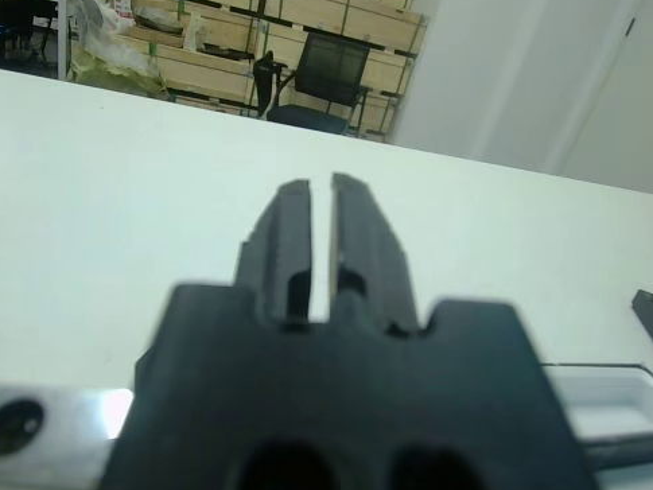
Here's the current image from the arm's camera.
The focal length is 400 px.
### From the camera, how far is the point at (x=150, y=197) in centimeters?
30.9

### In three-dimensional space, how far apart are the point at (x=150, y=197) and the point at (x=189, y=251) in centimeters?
8.1

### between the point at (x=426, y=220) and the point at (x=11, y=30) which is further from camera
point at (x=11, y=30)

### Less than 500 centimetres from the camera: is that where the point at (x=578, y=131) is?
Yes

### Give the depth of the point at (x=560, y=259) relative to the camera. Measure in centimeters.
37.8

